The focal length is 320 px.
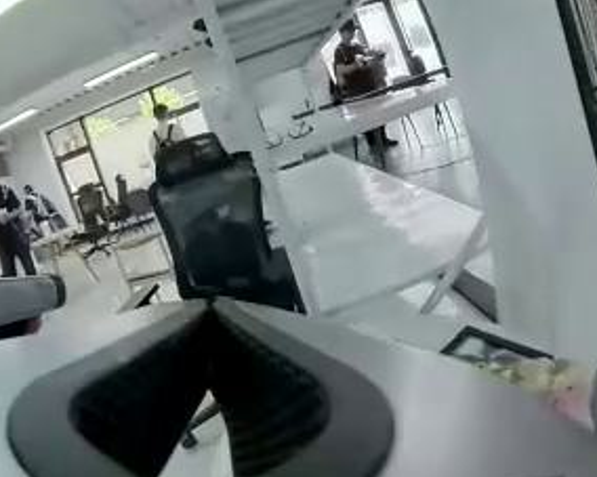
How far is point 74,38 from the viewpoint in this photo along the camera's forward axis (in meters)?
2.521

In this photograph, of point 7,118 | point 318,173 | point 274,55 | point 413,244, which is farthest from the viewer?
point 7,118

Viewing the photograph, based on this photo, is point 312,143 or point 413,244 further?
point 413,244

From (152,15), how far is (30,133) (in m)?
2.589

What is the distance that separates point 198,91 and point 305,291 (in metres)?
3.869

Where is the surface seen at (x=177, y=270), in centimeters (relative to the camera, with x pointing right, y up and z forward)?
(-52.8, -15.8, 137.5)

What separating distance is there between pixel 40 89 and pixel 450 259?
15.726 feet

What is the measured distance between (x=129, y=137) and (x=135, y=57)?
1102 millimetres

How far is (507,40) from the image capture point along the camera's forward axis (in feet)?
1.406

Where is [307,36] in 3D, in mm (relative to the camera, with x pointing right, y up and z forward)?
(90, 1014, 1423)

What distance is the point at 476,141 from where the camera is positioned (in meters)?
0.645

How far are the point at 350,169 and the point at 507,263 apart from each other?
135.4 centimetres

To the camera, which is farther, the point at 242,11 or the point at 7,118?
the point at 7,118

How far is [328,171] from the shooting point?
2.073m

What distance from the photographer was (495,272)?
0.778 metres

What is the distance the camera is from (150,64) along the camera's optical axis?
3.447 meters

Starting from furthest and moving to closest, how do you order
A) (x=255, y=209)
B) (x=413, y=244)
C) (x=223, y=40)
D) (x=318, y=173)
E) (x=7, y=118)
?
(x=7, y=118) > (x=318, y=173) > (x=255, y=209) > (x=413, y=244) > (x=223, y=40)

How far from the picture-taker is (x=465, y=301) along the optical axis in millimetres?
1359

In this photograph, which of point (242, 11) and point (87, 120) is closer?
point (242, 11)

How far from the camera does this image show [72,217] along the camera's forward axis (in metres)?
3.840

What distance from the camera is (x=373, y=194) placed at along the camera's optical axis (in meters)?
1.472

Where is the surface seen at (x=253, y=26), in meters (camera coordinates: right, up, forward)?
(-0.136, 0.760, 0.969)

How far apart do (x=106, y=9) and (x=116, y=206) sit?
259.2 centimetres
